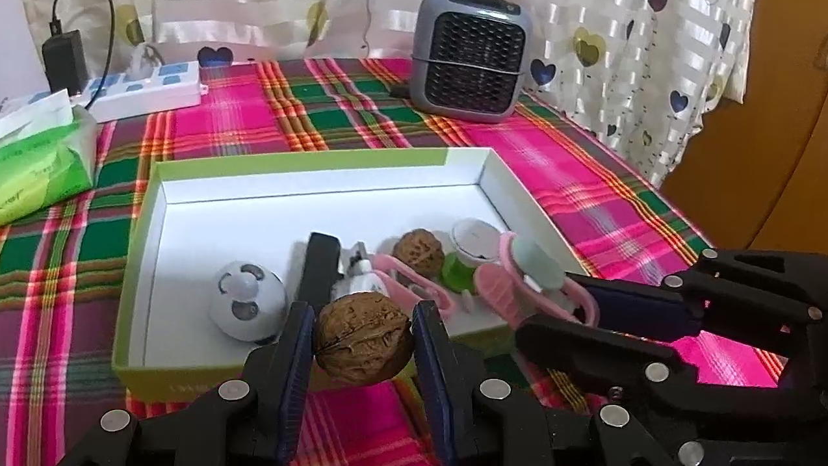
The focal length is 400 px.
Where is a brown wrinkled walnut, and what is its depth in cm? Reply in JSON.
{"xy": [363, 342], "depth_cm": 10.5}
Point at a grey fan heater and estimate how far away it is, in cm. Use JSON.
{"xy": [472, 49], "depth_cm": 35.5}
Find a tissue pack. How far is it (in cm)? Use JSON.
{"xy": [35, 172], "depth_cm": 22.1}
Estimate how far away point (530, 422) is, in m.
0.065
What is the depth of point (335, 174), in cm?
27.0
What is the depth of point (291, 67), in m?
0.480
